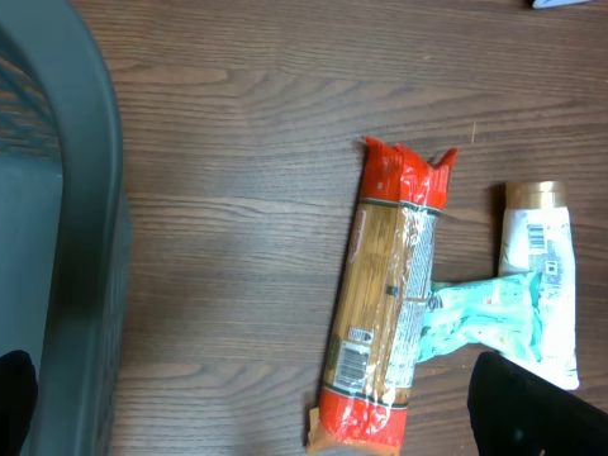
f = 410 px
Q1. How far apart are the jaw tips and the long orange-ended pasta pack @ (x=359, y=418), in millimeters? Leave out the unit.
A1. 333

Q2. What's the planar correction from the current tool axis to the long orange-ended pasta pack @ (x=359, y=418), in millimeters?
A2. right by 105, then down by 251

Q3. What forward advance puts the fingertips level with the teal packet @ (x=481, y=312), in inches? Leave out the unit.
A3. 9.5

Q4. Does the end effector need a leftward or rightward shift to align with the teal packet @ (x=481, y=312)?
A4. right

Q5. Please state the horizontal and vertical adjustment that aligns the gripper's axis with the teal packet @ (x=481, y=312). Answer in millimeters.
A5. right by 222, then down by 168

